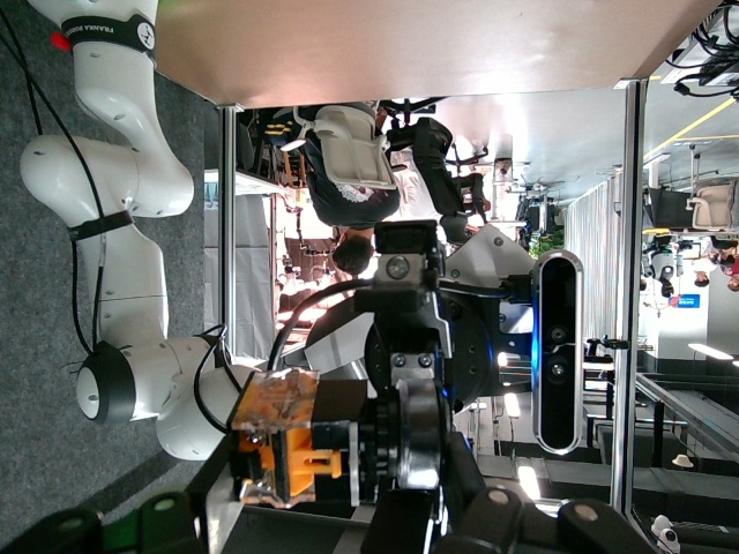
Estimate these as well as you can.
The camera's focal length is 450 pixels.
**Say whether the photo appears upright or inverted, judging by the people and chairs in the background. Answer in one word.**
Inverted

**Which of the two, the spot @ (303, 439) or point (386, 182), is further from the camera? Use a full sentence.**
Of the two, the spot @ (303, 439) and point (386, 182), the farther is point (386, 182).

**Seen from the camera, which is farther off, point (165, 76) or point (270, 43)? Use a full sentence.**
Of point (165, 76) and point (270, 43), the one sitting further away is point (165, 76).

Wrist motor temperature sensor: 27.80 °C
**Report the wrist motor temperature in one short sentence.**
The wrist motor temperature is 27.80 °C.

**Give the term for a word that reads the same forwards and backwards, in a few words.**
A palindrome

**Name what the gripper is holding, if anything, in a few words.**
Nothing that can be seen

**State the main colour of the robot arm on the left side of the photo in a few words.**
White

